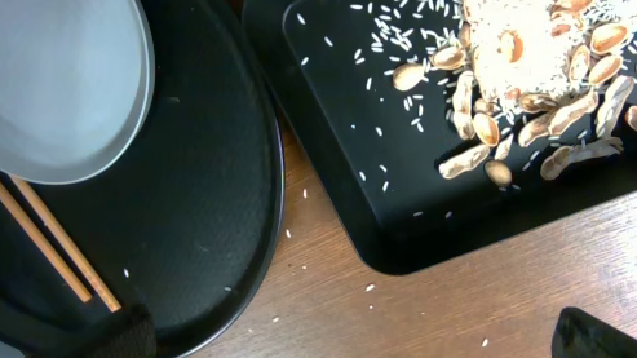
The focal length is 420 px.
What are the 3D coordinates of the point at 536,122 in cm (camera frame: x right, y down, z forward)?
(13.3, -3.4, 24.3)

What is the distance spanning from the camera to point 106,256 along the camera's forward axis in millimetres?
352

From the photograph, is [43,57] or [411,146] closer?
[411,146]

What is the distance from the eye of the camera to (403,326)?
0.31m

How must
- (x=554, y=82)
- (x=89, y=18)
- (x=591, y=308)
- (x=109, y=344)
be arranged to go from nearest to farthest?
(x=109, y=344), (x=554, y=82), (x=591, y=308), (x=89, y=18)

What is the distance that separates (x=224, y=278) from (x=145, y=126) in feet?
0.42

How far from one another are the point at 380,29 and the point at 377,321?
0.680 ft

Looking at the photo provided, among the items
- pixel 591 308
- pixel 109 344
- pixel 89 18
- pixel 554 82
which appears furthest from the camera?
pixel 89 18

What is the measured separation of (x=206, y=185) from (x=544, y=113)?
0.23 metres

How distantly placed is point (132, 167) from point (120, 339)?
0.26m

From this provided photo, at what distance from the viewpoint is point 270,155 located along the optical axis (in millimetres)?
286

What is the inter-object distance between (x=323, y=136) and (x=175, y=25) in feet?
0.40

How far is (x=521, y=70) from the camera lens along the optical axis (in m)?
0.24

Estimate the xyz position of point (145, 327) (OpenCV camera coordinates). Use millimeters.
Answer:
(-38, 33, 95)

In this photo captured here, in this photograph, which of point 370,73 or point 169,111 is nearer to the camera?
point 370,73

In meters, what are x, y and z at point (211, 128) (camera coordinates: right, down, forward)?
(-0.073, -0.035, 0.297)

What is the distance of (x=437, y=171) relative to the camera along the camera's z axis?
0.879 feet

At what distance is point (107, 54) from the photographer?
0.30m

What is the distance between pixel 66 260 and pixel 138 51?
0.19 m

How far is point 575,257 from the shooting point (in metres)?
0.26

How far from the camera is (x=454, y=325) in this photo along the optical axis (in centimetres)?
29.9

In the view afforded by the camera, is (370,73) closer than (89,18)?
Yes

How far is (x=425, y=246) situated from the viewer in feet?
0.89
